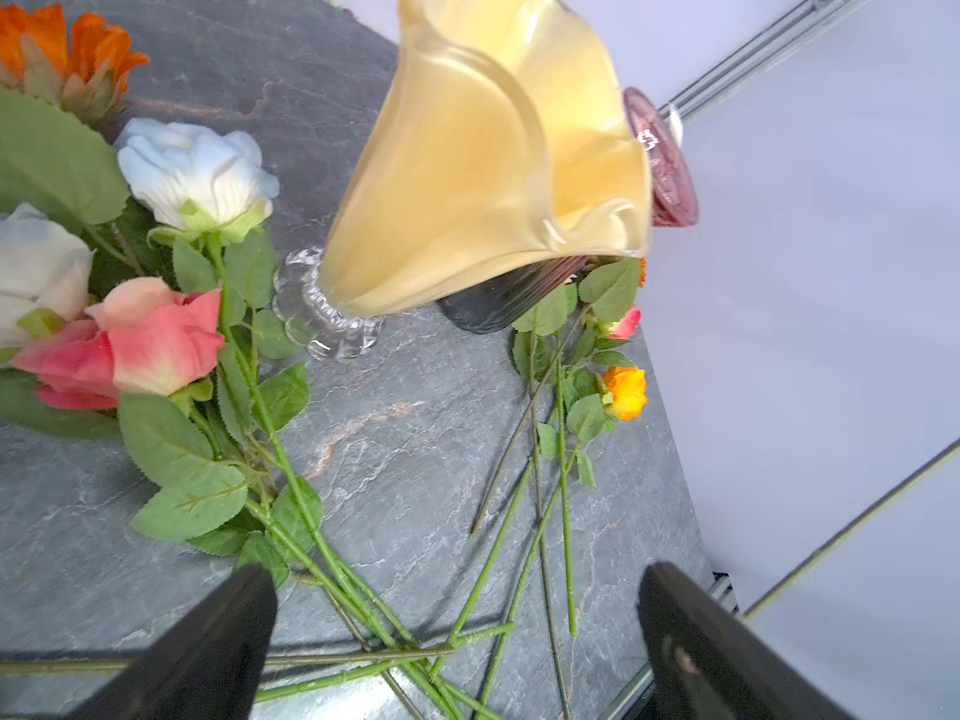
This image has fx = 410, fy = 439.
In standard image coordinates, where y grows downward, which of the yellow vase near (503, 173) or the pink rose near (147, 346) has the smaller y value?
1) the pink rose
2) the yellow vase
2)
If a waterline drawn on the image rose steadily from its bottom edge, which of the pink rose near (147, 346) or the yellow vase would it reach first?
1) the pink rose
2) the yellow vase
1)
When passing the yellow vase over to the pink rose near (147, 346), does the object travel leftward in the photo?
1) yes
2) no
1)
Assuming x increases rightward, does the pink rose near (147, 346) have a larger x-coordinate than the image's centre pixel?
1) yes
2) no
2)
